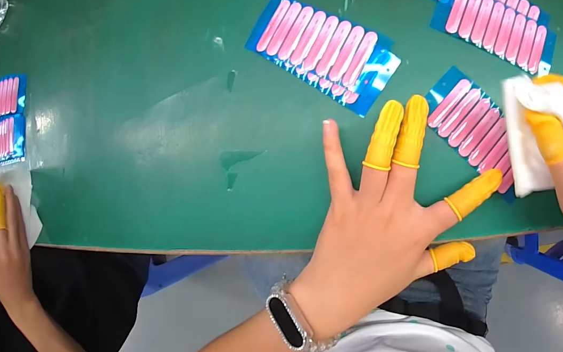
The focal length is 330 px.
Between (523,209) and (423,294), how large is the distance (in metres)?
0.21

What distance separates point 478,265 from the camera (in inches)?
15.48

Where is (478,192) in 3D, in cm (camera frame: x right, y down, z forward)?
(14.0, 1.2, 20.4)

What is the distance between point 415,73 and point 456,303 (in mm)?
317

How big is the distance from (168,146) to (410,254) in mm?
234

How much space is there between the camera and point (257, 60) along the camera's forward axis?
273 mm

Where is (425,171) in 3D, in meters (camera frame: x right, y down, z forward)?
(0.113, -0.004, 0.241)

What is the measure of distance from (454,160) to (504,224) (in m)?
0.07

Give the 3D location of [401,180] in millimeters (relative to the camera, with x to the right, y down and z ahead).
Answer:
(83, 3, 217)

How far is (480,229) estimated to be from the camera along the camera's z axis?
9.18 inches

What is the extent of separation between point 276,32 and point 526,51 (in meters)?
0.22

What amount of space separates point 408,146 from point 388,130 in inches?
0.79

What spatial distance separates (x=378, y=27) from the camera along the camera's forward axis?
0.803ft

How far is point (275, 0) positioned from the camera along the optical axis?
26.8cm

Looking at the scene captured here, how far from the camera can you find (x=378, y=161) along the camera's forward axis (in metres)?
0.21

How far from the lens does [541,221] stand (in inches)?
8.54

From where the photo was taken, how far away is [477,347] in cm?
29.0

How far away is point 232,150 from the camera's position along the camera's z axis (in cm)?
28.4
